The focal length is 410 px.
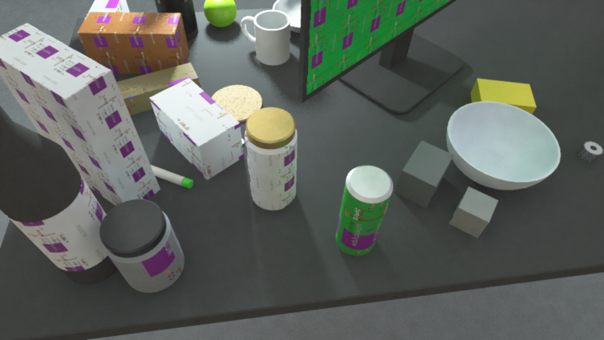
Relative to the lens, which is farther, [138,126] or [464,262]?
[138,126]

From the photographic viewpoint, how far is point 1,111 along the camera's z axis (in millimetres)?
342

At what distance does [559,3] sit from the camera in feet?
3.181

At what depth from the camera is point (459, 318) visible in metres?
1.346

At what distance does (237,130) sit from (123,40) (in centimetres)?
29.3

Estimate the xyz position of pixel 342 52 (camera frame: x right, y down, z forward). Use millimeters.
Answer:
(60, -171, 605)

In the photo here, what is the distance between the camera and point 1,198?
37.0 cm

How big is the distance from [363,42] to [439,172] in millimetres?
227

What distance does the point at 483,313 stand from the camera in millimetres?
1359

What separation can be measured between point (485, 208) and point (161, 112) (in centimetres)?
47.8

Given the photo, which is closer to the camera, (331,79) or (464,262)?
(464,262)

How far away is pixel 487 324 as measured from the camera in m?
1.338

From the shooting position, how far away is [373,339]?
51.10 inches

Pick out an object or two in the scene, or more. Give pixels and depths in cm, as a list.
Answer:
- monitor (363, 36): 62.0 cm
- box (77, 112): 42.9 cm
- mug (269, 40): 75.3 cm
- jar (142, 245): 43.6 cm

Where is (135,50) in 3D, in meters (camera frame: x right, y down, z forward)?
(-0.292, -0.210, 0.728)

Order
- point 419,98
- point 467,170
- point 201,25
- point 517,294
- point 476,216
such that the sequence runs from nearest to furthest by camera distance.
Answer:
point 476,216 < point 467,170 < point 419,98 < point 201,25 < point 517,294

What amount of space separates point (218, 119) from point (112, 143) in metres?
0.153

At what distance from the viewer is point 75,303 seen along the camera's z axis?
1.650ft
